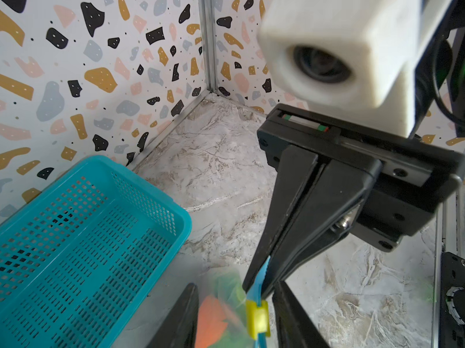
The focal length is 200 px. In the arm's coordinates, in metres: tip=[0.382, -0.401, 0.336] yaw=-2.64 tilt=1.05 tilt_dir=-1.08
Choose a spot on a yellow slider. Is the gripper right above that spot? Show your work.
Yellow slider: pixel (257, 319)
Going straight down, the gripper lands at: (229, 316)
Gap right in the picture ~ 0.010 m
Gap up in the picture ~ -0.009 m
Picture right, in the arm's axes = (cos(yaw), sin(yaw)) = (cos(-2.64), sin(-2.64)) = (-0.877, -0.481)
Picture up, in the arm's axes = (-sin(yaw), cos(yaw)) = (0.481, -0.877)
Move = gap right * picture right + gap up * picture up = 0.010 * (-0.877, -0.481) + (-0.009) * (0.481, -0.877) = (-0.013, 0.003) m
Goal = tip + move = (0.382, -0.401) + (-0.013, 0.003) = (0.369, -0.398) m
Distance to move = sqrt((-0.013)**2 + 0.003**2) = 0.013 m
Lined up (within 0.02 m)? 0.013 < 0.02, so yes
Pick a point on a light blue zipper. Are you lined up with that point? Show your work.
Light blue zipper: pixel (261, 271)
Going straight down, the gripper lands at: (229, 316)
Gap right in the picture ~ 0.015 m
Gap up in the picture ~ 0.010 m
Picture right, in the arm's axes = (cos(yaw), sin(yaw)) = (cos(-2.64), sin(-2.64)) = (-0.877, -0.481)
Picture up, in the arm's axes = (-sin(yaw), cos(yaw)) = (0.481, -0.877)
Move = gap right * picture right + gap up * picture up = 0.015 * (-0.877, -0.481) + 0.010 * (0.481, -0.877) = (-0.008, -0.016) m
Goal = tip + move = (0.382, -0.401) + (-0.008, -0.016) = (0.374, -0.417) m
Distance to move = sqrt((-0.008)**2 + (-0.016)**2) = 0.018 m
Lined up (within 0.02 m)? 0.018 < 0.02, so yes
